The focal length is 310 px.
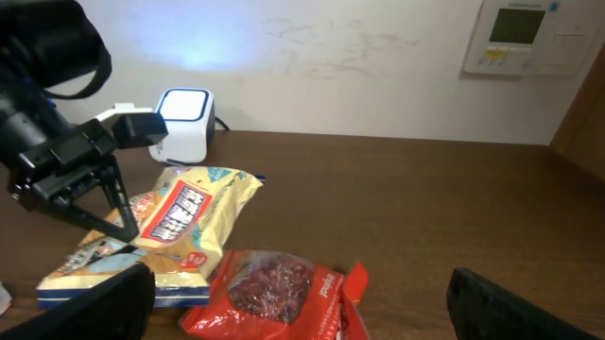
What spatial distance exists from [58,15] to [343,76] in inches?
17.17

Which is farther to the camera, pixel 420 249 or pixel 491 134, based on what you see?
pixel 491 134

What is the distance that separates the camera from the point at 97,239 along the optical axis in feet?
0.917

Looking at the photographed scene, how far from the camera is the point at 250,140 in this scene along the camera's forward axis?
0.591 meters

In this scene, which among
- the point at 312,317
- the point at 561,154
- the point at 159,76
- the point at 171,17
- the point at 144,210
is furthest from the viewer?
the point at 561,154

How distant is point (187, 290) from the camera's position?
0.778 ft

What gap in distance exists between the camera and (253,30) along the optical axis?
21.08 inches

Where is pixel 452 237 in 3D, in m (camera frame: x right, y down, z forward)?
(0.187, 0.084, 0.374)

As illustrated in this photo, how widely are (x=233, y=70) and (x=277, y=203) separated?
0.292 m

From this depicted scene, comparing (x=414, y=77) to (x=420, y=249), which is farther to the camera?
(x=414, y=77)

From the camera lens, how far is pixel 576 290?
1.030 ft

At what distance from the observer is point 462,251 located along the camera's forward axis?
1.160 feet

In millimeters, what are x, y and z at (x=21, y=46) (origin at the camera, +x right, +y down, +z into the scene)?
(-209, -92, 228)

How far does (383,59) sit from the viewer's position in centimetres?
55.9

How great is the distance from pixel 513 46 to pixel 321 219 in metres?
0.468

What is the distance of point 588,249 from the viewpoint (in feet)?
1.214

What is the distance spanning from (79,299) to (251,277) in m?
0.205

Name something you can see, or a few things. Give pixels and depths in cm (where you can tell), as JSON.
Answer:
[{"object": "pack", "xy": [181, 227]}, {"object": "scanner", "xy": [184, 124], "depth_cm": 47.6}]
